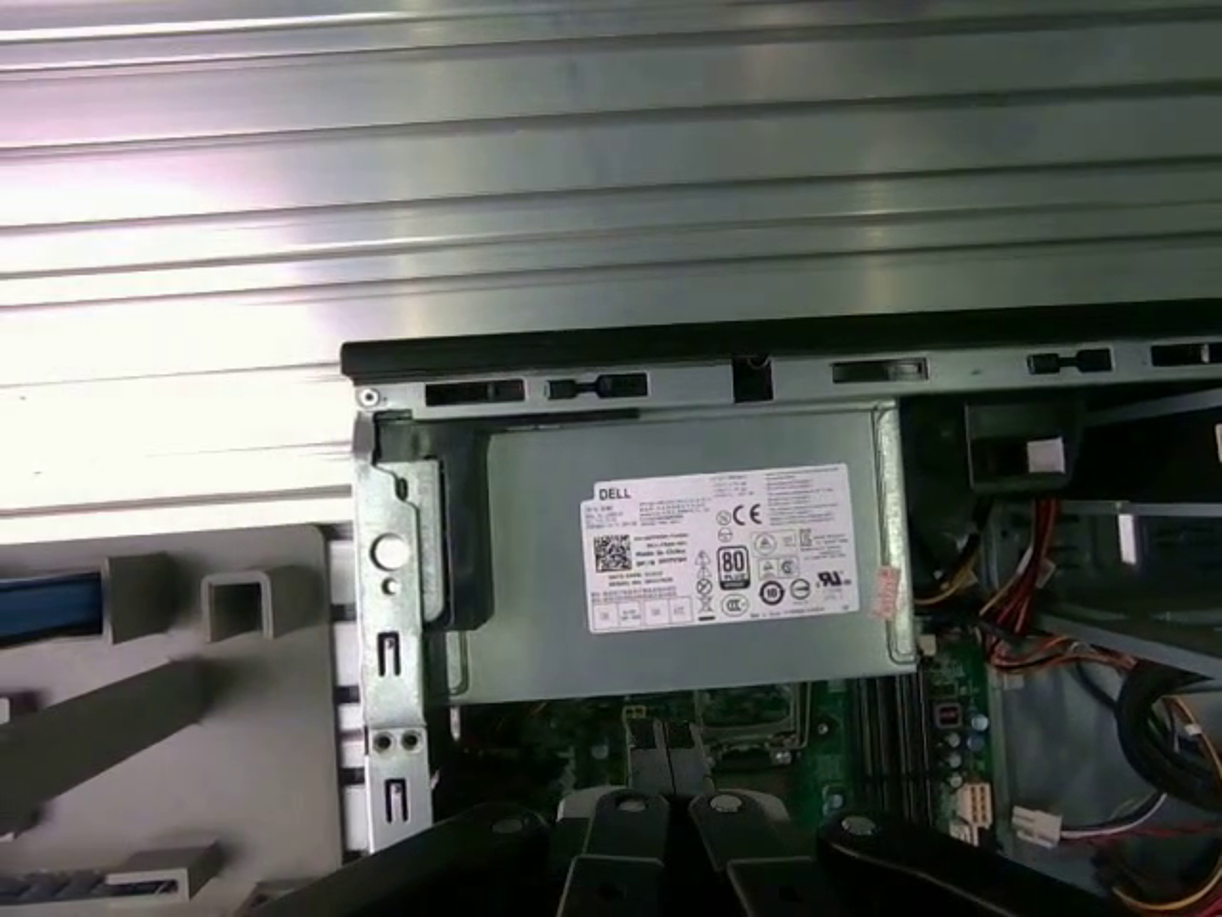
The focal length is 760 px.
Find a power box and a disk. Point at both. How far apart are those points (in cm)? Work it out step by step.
Power box: at (669, 660), depth ~ 21.4 cm
Disk: at (39, 608), depth ~ 29.2 cm
Gap across the image ~ 24.0 cm
Depth gap = 29.2 - 21.4 = 7.8 cm
Total distance = sqrt(gap across the image**2 + depth gap**2) = sqrt(24.0**2 + 7.8**2) = 25.2 cm
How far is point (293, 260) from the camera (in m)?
0.375
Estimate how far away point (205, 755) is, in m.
0.358
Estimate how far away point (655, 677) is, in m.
0.213
